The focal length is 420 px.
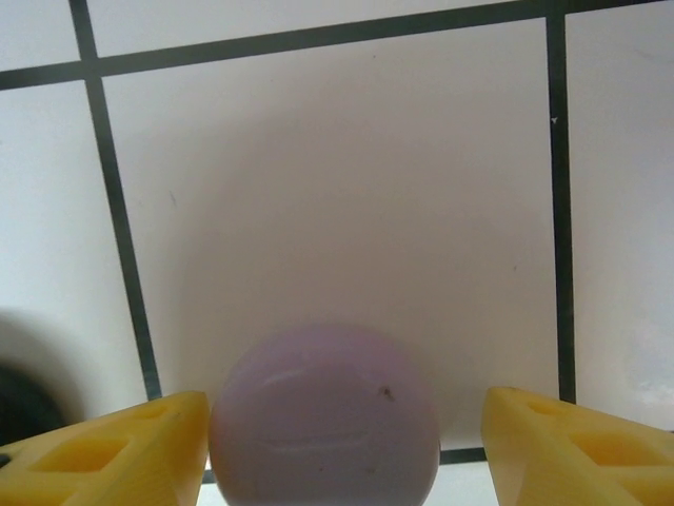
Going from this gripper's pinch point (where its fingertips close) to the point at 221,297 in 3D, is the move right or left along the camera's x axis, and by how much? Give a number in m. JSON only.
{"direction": "left", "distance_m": 0.029}

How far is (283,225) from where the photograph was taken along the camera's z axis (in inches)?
3.71

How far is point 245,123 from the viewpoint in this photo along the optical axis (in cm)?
9.1

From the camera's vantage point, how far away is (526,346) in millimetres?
97

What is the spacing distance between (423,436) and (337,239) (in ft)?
0.148

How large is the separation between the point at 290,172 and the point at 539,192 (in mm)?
55

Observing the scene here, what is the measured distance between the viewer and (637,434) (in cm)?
6.7

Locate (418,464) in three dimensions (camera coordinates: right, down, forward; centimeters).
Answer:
(1.6, 4.2, 8.3)

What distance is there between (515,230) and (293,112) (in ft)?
0.182

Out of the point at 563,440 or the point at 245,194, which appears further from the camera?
the point at 245,194

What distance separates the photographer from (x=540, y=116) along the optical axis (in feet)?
0.290

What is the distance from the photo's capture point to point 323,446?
8.2cm

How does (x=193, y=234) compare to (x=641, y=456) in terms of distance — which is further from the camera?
(x=193, y=234)

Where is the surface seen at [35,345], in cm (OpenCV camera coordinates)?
(-7.4, 2.2, 10.1)

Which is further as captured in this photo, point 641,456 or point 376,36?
point 376,36

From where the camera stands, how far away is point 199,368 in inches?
3.96

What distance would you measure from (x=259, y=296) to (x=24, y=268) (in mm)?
57

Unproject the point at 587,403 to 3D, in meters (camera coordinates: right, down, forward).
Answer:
(0.060, 0.035, 0.099)

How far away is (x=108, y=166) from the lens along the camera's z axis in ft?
0.307

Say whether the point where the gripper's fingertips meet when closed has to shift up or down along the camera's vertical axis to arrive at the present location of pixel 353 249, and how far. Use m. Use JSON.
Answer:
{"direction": "up", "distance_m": 0.036}

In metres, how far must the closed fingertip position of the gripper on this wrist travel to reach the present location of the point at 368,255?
0.035

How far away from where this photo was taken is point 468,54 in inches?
3.43

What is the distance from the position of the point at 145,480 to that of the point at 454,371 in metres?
0.067

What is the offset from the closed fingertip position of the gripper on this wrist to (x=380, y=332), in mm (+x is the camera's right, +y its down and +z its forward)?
(8, -17, 4)

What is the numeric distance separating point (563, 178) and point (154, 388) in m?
0.107
